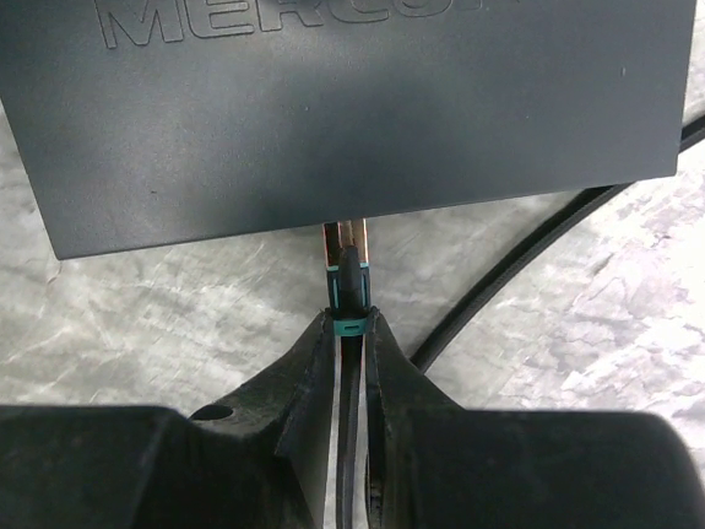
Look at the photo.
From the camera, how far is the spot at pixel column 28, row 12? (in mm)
96 mm.
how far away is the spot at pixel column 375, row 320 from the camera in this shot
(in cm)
13.1 cm.
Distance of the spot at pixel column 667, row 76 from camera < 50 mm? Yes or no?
No.
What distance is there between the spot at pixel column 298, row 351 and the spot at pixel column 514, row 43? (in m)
0.084 m.
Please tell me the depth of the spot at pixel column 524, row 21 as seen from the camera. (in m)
0.106 m.
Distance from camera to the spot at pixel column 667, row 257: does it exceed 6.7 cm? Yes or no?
Yes.
